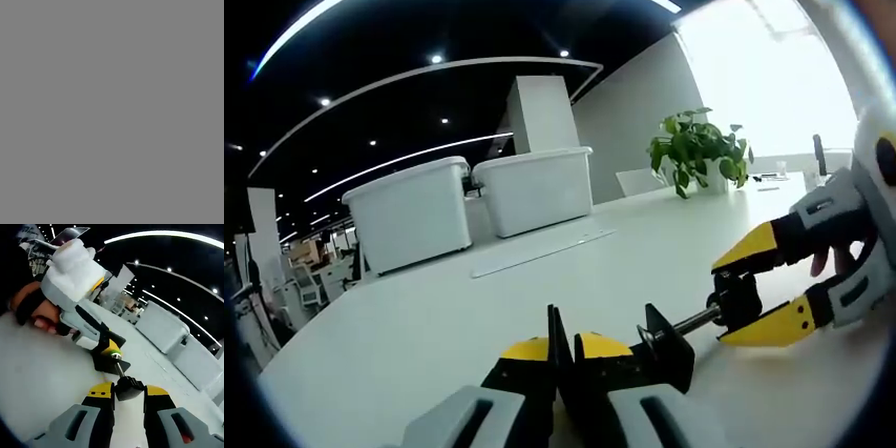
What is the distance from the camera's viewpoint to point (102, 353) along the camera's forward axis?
6.30 inches

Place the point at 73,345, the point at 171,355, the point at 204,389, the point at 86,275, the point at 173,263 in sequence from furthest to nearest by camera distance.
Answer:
the point at 173,263 → the point at 171,355 → the point at 204,389 → the point at 73,345 → the point at 86,275

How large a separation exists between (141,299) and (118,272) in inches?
140.70

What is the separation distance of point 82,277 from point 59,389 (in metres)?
0.120

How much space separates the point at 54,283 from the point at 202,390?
33.01 inches

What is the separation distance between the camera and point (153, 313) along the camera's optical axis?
0.734 meters

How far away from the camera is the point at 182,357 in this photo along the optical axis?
53.6cm

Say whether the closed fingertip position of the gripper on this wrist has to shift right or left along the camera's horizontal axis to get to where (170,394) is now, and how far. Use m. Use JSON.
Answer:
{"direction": "right", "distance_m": 0.116}

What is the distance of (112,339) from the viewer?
0.178 meters

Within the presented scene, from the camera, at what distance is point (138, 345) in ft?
1.393

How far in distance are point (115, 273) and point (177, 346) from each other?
1.770 m

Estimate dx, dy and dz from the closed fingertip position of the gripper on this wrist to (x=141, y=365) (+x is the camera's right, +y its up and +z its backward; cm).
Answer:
(4.8, -3.0, -14.1)

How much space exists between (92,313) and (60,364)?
10.2 cm

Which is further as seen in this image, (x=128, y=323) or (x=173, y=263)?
(x=173, y=263)

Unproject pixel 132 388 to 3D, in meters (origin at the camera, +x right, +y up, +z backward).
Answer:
(0.020, -0.056, -0.093)

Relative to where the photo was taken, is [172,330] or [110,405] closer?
[110,405]

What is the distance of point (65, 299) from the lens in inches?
3.77

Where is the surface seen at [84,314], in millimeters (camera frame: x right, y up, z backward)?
(-46, 35, -156)

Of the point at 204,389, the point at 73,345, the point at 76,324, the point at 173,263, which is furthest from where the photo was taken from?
the point at 173,263

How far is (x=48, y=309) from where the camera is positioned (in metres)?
0.102

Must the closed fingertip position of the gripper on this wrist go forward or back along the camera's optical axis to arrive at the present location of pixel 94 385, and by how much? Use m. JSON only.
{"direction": "back", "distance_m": 0.028}

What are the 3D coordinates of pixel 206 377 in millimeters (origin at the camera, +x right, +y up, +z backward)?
(595, -280, -372)

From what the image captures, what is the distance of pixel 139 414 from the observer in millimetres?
105

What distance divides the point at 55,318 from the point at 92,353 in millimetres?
92

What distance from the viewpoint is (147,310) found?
0.783 meters

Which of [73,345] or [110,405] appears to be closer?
[110,405]

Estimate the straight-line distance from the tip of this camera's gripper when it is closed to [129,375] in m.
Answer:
0.071
